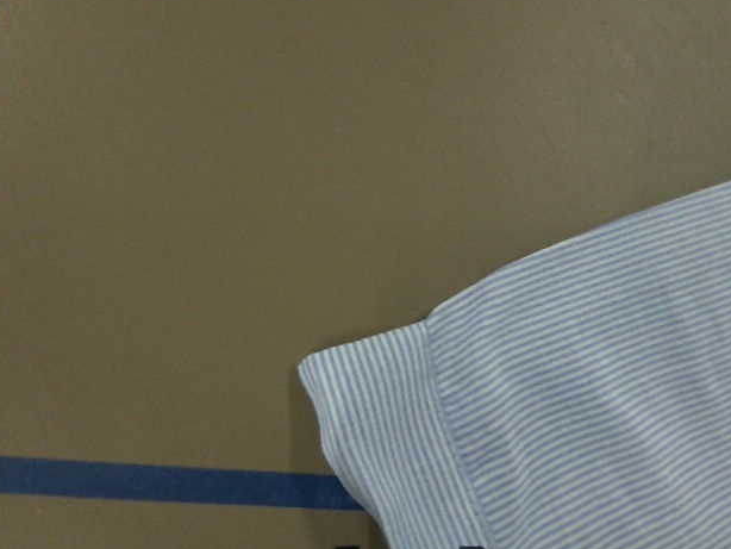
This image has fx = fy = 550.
need distance the spot at pixel column 329, row 105 to the spot at pixel column 122, row 367
[inches] 4.0 inches
Based on this photo, what's the distance between the spot at pixel column 216, row 232 and the spot at pixel column 227, row 254 (inches)? 0.3 inches
Give me the depth of the spot at pixel column 216, row 232. [inches] 6.7 inches
How far away does the spot at pixel column 329, row 105 sit from the point where this was shot (inches)? 7.1 inches
Quick one: depth of the spot at pixel column 247, row 476 (inches)? 6.5 inches
The spot at pixel column 625, row 245 — depth (inches)? 7.4 inches
Depth estimate for the spot at pixel column 122, row 367, please. [inches] 6.4 inches
the camera and the spot at pixel column 227, row 254 less than 3 inches apart? Nope
